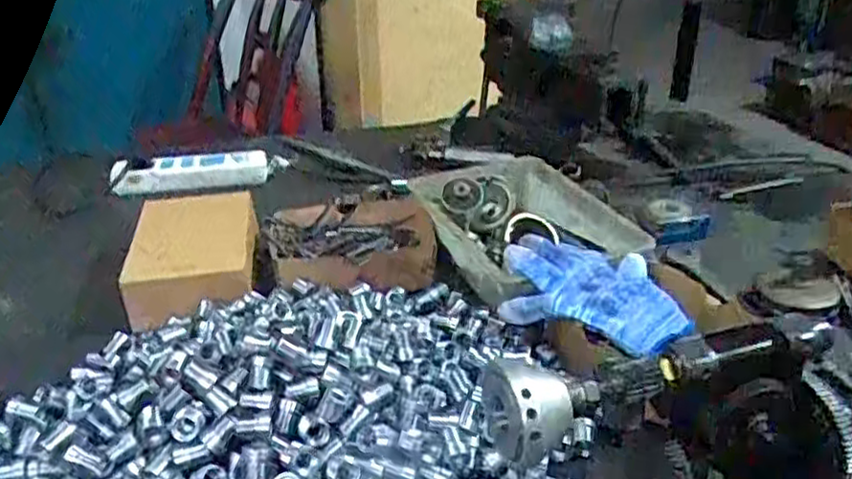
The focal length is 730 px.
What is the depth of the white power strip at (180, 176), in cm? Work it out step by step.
Edges: (109, 179), (269, 168)
Actual size ≈ 21.7 cm
Size in pixels = √((269 - 109)² + (179 - 168)²) = 160 px
Distance = focal length · actual size / size in pixels = 730 · 21.7 / 160 = 99.0 cm
